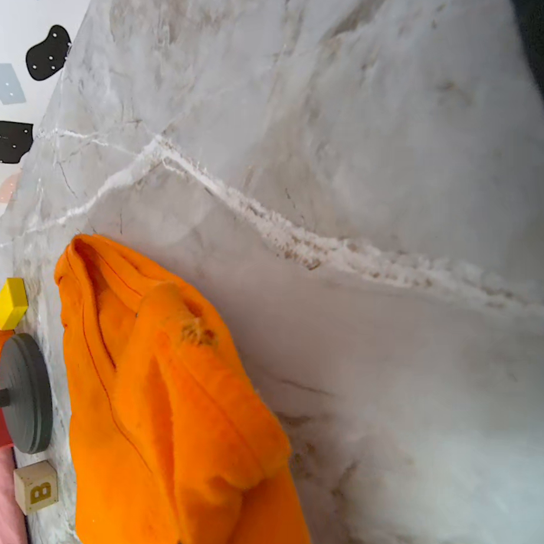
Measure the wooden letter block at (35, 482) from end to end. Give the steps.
Physical span ≈ 3.9 cm
Edges: (29, 465), (44, 507)
Span in pixels = √((44 − 29)² + (507 − 465)²) = 45 px
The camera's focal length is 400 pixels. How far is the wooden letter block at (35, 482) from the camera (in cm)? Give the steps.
Distance from the camera = focal length × physical span ÷ span in pixels = 400 × 3.9 ÷ 45 = 34.7 cm
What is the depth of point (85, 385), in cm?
25.6
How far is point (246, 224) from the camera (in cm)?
16.4
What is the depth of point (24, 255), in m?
0.380
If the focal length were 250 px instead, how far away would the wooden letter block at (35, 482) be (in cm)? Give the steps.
Distance from the camera = focal length × physical span ÷ span in pixels = 250 × 3.9 ÷ 45 = 21.7 cm
